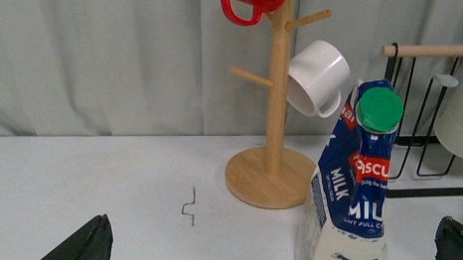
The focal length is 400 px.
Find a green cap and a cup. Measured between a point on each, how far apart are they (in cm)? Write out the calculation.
Green cap: at (380, 109), depth ≈ 27.0 cm
Cup: at (320, 69), depth ≈ 45.1 cm
Difference across the image ≈ 5.7 cm
Depth difference = 45.1 − 27.0 = 18.1 cm
Distance = √(difference across the image² + depth difference²) = √(5.7² + 18.1²) = 19.0 cm
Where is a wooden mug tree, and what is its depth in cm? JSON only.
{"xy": [268, 177], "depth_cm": 51.2}
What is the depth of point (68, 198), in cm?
49.7
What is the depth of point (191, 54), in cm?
52.5
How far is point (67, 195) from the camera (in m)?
0.50
